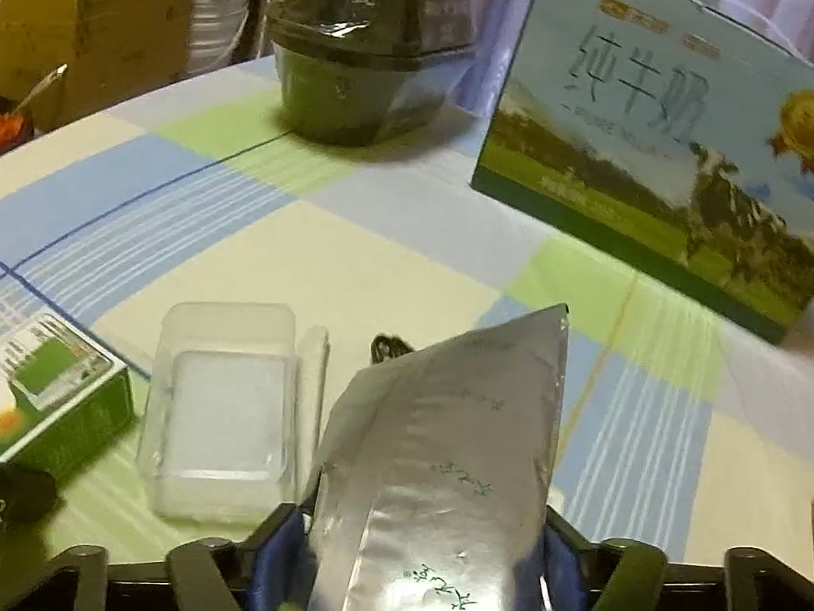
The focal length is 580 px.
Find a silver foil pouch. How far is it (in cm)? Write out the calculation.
Pixel: (465, 514)
Edge pixels: (317, 477), (546, 498)
Size in pixels = √((546 − 317)² + (498 − 477)²) = 230 px
Actual size ≈ 5.0 cm
Depth = focal length × actual size ÷ size in pixels = 580 × 5.0 ÷ 230 = 12.6 cm
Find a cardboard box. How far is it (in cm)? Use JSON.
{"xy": [47, 395], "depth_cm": 18.0}
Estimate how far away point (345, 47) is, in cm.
34.6
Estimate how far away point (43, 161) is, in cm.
32.8
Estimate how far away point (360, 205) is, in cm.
37.0
